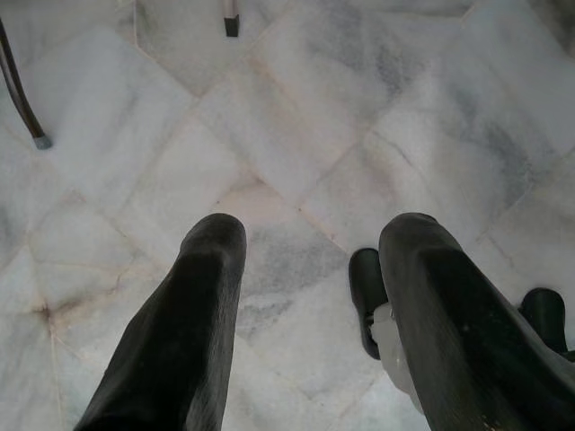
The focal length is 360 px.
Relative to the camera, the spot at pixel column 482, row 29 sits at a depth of 639 millimetres.
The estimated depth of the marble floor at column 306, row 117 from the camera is 657 millimetres.
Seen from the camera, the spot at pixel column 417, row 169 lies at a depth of 642 millimetres.
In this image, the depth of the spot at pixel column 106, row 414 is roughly 77 millimetres.
